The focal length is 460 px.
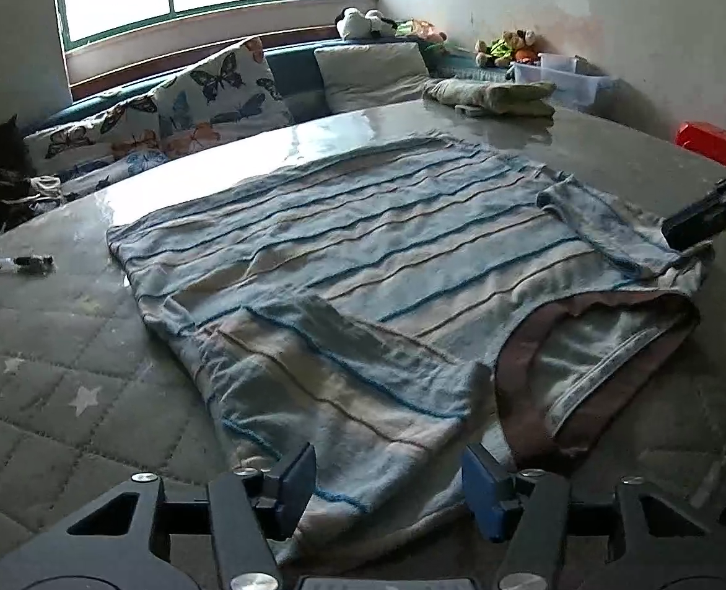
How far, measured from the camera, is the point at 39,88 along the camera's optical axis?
4.837 feet

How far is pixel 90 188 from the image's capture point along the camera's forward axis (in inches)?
57.34

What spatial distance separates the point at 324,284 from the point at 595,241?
0.213m

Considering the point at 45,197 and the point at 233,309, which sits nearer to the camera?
the point at 233,309

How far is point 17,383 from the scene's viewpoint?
0.826 ft

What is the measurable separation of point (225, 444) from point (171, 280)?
17.5 centimetres

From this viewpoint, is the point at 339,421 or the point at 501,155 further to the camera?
the point at 501,155

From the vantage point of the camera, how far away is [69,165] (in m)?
1.503

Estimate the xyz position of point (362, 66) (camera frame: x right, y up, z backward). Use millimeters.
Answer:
(-19, 1104, -2047)

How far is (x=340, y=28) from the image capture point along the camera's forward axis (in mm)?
2180

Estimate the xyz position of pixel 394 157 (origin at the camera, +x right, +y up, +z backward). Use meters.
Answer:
(0.035, 0.161, -0.526)

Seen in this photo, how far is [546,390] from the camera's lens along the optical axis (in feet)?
0.709

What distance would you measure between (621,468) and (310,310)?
0.594ft

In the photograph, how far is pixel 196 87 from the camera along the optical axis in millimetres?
1724

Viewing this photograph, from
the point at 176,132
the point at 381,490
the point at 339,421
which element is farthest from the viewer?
the point at 176,132

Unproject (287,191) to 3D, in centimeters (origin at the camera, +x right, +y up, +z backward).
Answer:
(-7.8, 10.7, -46.7)

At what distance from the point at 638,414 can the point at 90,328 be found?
35.1 centimetres

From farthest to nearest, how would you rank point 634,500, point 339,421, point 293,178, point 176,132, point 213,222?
1. point 176,132
2. point 293,178
3. point 213,222
4. point 339,421
5. point 634,500

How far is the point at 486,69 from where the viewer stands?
2.065 m

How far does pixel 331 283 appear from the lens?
311 mm

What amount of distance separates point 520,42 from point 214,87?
1.409 m

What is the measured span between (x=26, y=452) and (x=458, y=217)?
0.361m

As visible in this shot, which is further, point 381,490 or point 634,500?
point 381,490
